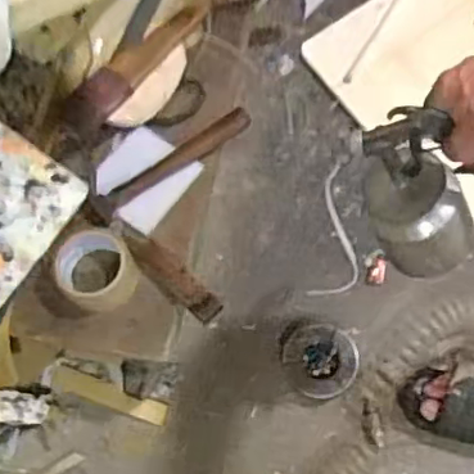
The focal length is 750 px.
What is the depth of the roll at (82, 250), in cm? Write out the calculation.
Endpoints: (50, 272), (138, 272)
Physical size ≈ 11.0 cm
Size in pixels = 138 - 50 = 88 px
Depth = focal length * physical size / size in pixels = 750 * 11.0 / 88 = 93.8 cm
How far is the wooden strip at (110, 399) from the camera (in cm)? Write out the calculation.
Endpoints: (52, 375), (166, 416)
Physical size ≈ 18.0 cm
Size in pixels = sqrt((166 - 52)^2 + (416 - 375)^2) = 121 px
Depth = focal length * physical size / size in pixels = 750 * 18.0 / 121 = 111.6 cm
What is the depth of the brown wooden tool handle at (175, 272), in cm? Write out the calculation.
Endpoints: (115, 220), (214, 319)
Physical size ≈ 17.9 cm
Size in pixels = sqrt((214 - 115)^2 + (319 - 220)^2) = 140 px
Depth = focal length * physical size / size in pixels = 750 * 17.9 / 140 = 95.9 cm
